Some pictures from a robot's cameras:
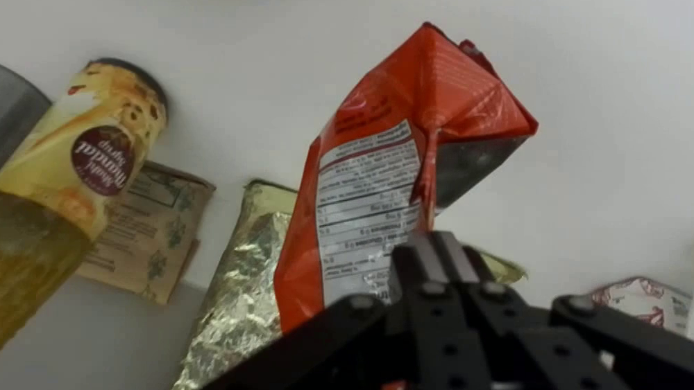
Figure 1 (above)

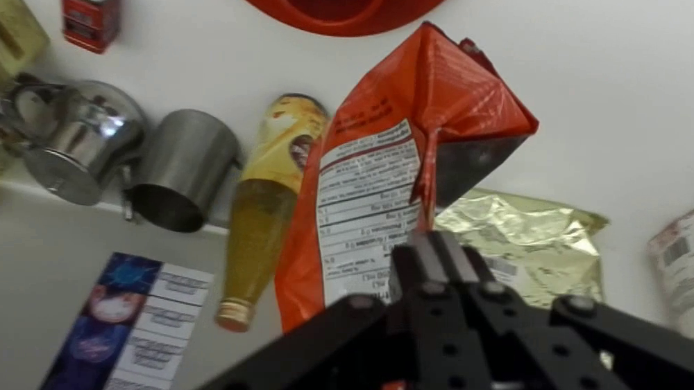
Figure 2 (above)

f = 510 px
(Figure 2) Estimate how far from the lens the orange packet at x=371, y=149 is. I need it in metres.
0.204 meters

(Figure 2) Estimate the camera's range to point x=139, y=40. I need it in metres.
0.573 meters

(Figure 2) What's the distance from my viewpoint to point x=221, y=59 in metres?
0.573 meters

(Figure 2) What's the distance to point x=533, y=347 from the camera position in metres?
0.100 meters

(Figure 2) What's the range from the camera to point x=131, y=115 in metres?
0.632 meters

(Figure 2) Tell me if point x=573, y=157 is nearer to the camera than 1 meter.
yes

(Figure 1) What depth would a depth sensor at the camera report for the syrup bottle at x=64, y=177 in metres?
0.343 meters

